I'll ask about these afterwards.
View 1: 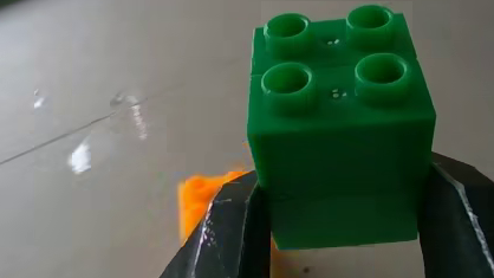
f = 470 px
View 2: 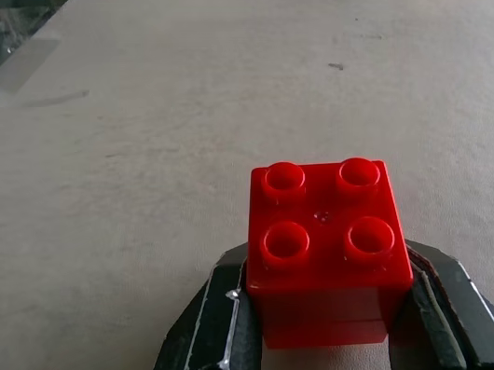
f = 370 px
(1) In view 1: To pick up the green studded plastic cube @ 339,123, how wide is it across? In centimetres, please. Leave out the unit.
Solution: 3.3
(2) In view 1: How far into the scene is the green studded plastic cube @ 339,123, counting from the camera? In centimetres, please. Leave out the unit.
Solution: 8.1
